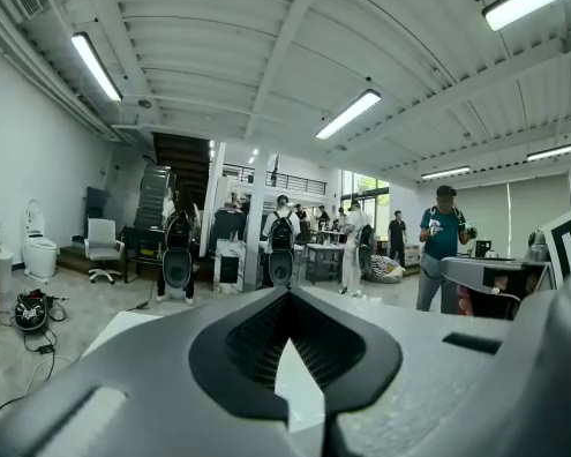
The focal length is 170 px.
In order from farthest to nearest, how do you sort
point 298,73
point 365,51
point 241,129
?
point 241,129
point 298,73
point 365,51

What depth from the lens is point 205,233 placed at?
10.304 ft

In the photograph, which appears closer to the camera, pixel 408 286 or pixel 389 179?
pixel 408 286

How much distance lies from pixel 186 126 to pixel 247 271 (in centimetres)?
283.3

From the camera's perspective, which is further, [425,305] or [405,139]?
[405,139]

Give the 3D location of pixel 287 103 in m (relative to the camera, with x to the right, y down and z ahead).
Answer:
(0.025, -1.731, 2.033)

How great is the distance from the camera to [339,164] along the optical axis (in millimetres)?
3754

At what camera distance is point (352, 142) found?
2.82 m

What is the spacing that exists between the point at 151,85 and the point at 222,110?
1125 mm

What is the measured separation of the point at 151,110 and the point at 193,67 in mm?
1239

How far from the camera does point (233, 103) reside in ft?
6.86

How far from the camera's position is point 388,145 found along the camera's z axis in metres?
2.84

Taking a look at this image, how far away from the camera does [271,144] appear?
10.266 ft

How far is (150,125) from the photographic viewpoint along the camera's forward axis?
7.368 feet

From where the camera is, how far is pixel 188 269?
204.1cm

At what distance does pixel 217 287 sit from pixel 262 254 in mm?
1022

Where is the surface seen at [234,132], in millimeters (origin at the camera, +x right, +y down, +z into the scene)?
(-940, -1730, 2788)

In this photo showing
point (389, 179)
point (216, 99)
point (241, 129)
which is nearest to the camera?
point (216, 99)

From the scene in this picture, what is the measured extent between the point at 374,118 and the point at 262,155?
205.7 centimetres

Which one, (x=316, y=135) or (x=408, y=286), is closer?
(x=316, y=135)

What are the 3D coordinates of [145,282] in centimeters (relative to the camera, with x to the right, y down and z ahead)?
(-218.0, 90.8, 231.5)

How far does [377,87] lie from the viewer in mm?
1456

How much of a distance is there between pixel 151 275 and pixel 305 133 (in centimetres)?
370.3
